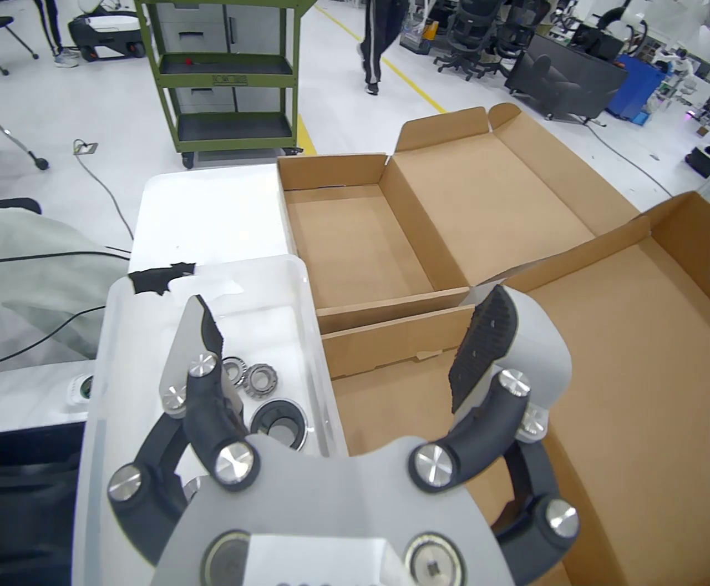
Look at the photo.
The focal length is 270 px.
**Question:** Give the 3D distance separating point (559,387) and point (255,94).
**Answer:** 80.1 inches

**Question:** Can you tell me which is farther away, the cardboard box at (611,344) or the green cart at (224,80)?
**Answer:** the green cart

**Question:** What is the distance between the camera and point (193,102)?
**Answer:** 61.0 inches

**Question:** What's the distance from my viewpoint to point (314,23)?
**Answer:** 143.6 inches

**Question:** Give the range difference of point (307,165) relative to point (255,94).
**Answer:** -44.5 inches

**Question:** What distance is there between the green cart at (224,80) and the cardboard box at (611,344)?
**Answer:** 65.1 inches

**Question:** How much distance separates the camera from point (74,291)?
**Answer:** 21.1 inches

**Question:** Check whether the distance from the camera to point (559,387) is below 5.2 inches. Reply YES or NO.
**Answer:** YES

